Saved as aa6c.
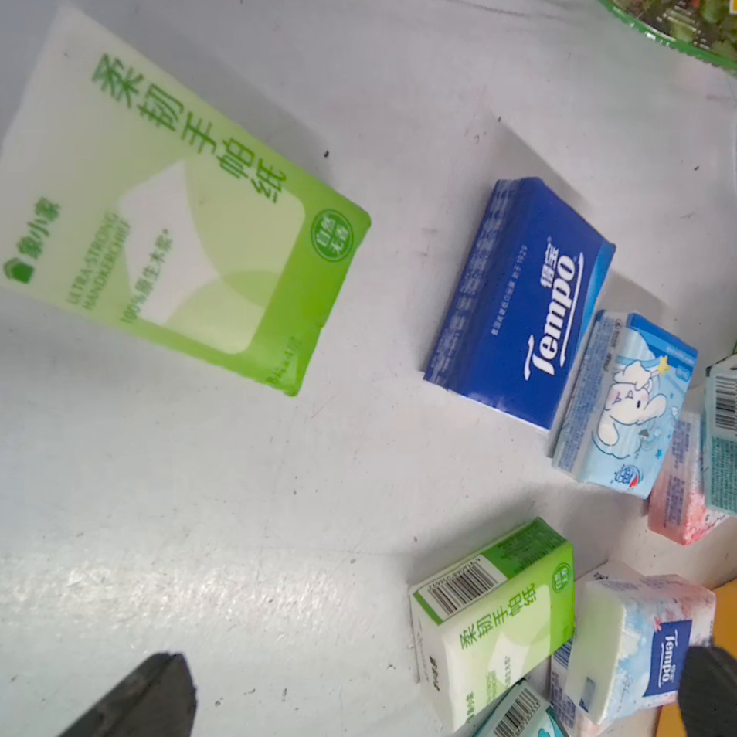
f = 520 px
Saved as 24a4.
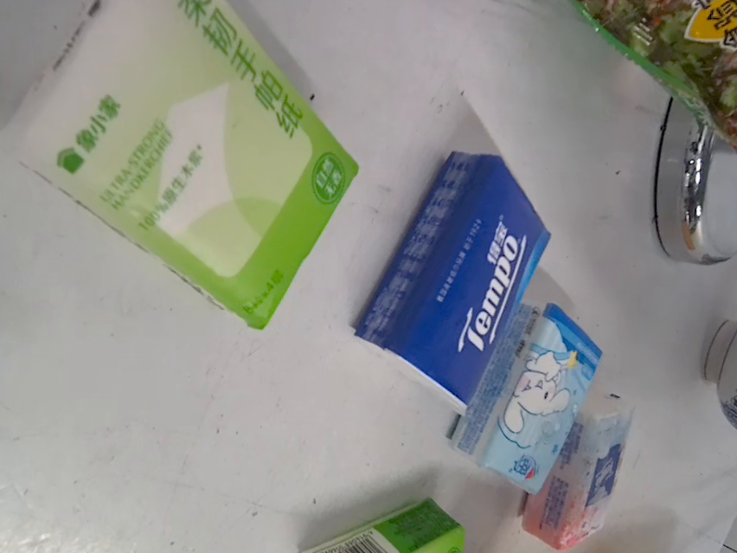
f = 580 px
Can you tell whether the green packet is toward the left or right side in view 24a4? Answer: Left.
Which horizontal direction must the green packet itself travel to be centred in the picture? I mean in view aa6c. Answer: Right.
